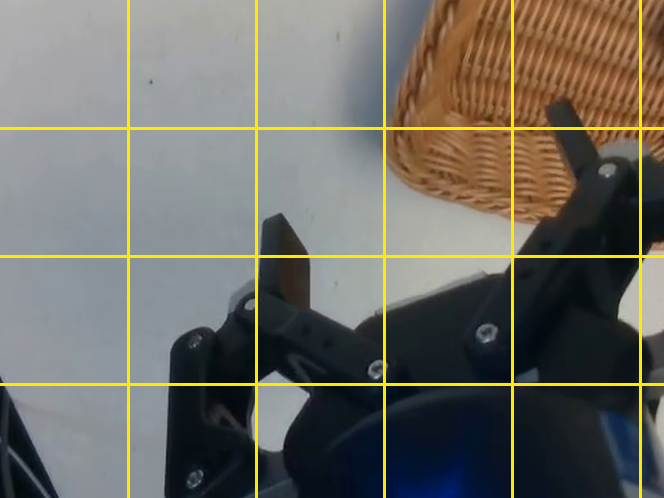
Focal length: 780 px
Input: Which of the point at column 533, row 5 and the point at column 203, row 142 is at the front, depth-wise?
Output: The point at column 533, row 5.
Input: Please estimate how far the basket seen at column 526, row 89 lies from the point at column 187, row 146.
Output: 20.6 centimetres.
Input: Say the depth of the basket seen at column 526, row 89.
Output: 44.5 centimetres.
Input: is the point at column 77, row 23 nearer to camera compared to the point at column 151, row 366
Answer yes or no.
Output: Yes.
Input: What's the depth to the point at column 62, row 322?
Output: 59.6 centimetres.
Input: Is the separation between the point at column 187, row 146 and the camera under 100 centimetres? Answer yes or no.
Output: Yes.
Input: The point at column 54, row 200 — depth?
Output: 52.4 centimetres.
